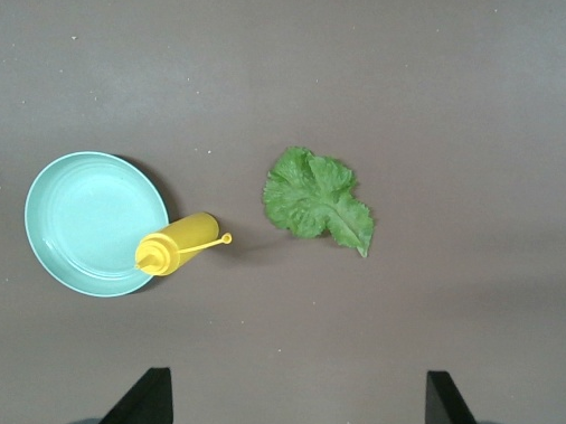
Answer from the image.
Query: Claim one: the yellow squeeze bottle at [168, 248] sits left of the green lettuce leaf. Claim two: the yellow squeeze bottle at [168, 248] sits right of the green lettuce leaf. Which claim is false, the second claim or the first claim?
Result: The second claim
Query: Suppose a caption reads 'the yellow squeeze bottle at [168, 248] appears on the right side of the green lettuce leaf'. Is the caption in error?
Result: Yes
